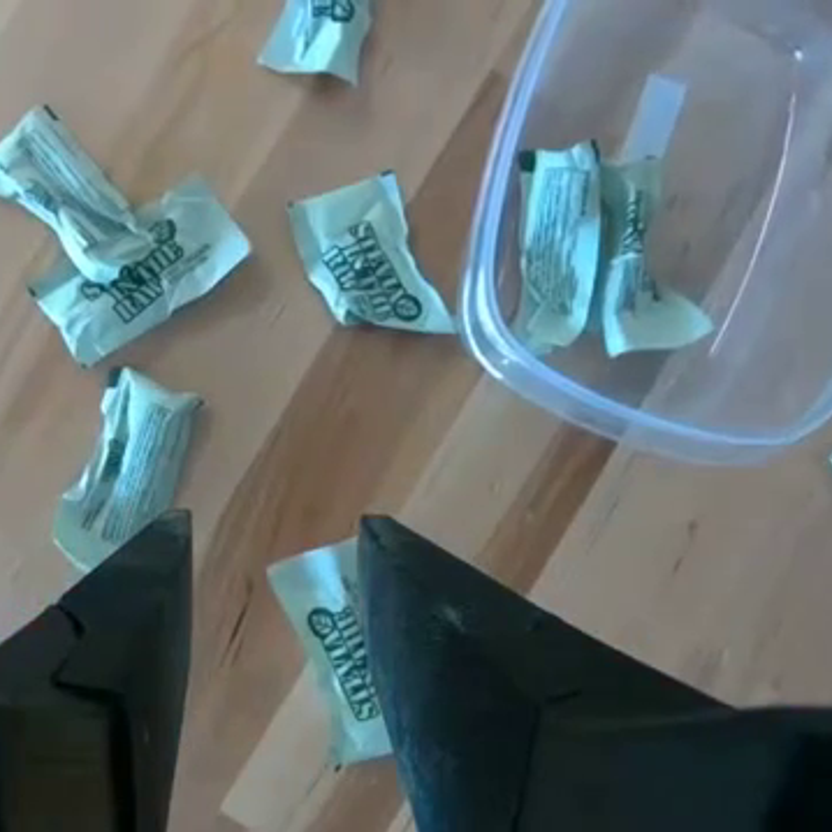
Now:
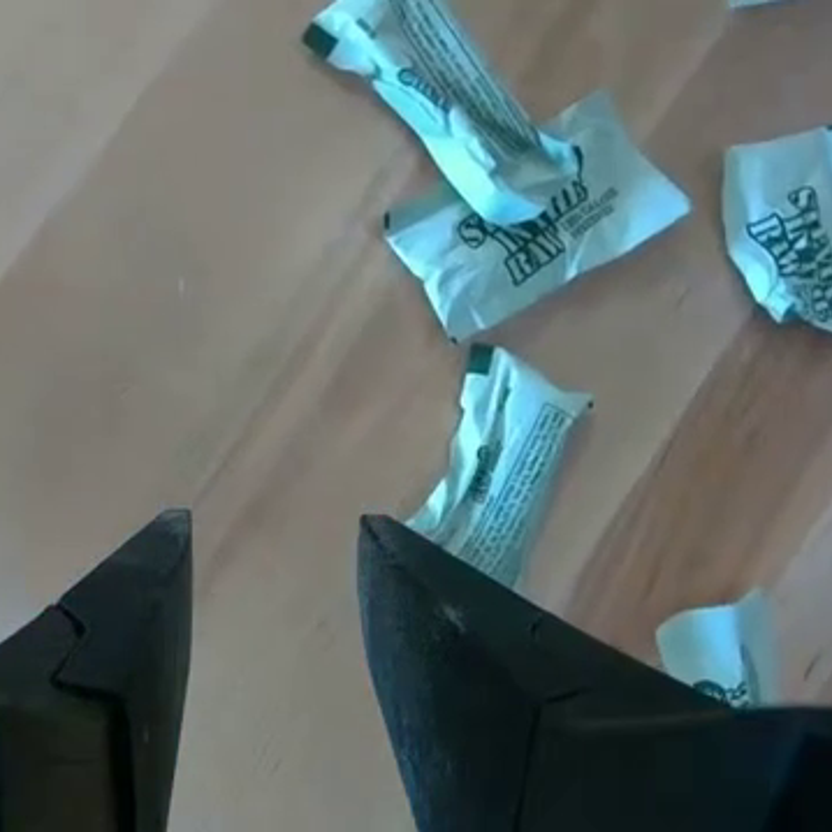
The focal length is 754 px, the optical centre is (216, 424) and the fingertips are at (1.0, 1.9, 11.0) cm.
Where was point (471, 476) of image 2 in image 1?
[105, 461]
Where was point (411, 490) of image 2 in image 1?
[72, 475]
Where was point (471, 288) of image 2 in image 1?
[89, 329]
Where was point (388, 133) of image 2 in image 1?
[36, 230]
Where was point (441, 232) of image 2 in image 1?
[70, 293]
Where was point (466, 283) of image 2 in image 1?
[85, 326]
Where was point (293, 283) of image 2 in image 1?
out of view
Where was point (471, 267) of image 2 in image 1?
[88, 315]
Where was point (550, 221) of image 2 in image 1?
[155, 274]
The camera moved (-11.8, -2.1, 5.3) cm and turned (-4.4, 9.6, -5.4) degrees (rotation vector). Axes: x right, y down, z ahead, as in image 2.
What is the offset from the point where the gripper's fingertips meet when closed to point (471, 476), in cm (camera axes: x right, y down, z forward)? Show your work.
Same point in image 1: (105, 461)
Lens distortion: small
Corrected for the turn = (105, 461) rotated by (4.4, -9.6, 5.4) degrees = (-29, 386)
Parallax in x = -29 - 471 = -500 px
Pixels from centre = -29 - 216 = -245 px
Depth = (focal length * move right - pixels from centre * move ahead) / parallax = (754 * (-11.8) - (-245) * 5.3) / (-500) = (-8897.2 - (-1298.5)) / (-500) = -7598.7 / (-500) = 15.2 cm
Right of the camera = (x - centre x) * depth / focal length = (471 - 216) * 15.2 / 754 = 5.1 cm
Down from the camera = (y - centre y) * depth / focal length = (476 - 424) * 15.2 / 754 = 1.0 cm
Offset = (right, down, depth) - fingertips = (5.1, 1.0, 15.2) - (1.0, 1.9, 11.0) = (4.1, -0.9, 4.2) cm
Between the fingers? no
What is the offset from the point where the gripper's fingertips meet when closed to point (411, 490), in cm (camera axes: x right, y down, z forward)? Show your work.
Same point in image 1: (72, 475)
Lens distortion: small
Corrected for the turn = (72, 475) rotated by (4.4, -9.6, 5.4) degrees = (-66, 397)
Parallax in x = -66 - 411 = -477 px
Pixels from centre = -66 - 216 = -282 px
Depth = (focal length * move right - pixels from centre * move ahead) / parallax = (754 * (-11.8) - (-282) * 5.3) / (-477) = (-8897.2 - (-1494.6)) / (-477) = -7402.6 / (-477) = 15.5 cm
Right of the camera = (x - centre x) * depth / focal length = (411 - 216) * 15.5 / 754 = 4.0 cm
Down from the camera = (y - centre y) * depth / focal length = (490 - 424) * 15.5 / 754 = 1.4 cm
Offset = (right, down, depth) - fingertips = (4.0, 1.4, 15.5) - (1.0, 1.9, 11.0) = (3.0, -0.5, 4.5) cm
Between the fingers? no
